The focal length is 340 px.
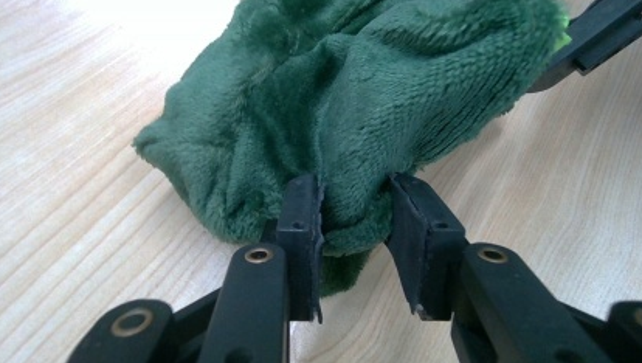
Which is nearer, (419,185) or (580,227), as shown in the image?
(419,185)

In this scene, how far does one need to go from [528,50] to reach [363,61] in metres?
0.039

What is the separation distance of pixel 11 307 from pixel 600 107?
12.15 inches

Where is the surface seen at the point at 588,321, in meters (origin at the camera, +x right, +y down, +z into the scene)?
(0.047, 0.024, 0.058)

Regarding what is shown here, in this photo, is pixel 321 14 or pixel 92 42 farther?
pixel 92 42

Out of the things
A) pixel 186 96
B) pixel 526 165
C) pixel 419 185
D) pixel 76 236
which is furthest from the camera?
pixel 526 165

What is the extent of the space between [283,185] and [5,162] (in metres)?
0.157

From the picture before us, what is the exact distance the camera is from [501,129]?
183 millimetres

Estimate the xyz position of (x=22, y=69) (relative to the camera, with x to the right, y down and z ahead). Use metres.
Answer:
(-0.176, -0.066, 0.197)

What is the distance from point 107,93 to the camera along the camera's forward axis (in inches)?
7.50

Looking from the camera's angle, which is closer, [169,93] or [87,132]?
[169,93]

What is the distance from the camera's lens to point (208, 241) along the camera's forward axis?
0.153m

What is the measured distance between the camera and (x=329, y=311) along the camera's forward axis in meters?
0.141

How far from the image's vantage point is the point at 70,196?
16.2cm

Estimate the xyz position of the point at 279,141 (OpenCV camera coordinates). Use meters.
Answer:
(-0.015, -0.015, 0.125)

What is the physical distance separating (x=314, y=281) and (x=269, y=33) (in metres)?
0.108

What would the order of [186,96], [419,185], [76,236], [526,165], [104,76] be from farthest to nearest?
[104,76]
[526,165]
[76,236]
[186,96]
[419,185]

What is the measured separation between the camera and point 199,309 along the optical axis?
0.214 ft

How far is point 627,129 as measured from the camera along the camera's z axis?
0.607ft

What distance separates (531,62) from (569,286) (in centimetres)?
12.0

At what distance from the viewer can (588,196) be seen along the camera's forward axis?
16.7 cm

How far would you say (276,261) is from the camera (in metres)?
0.069
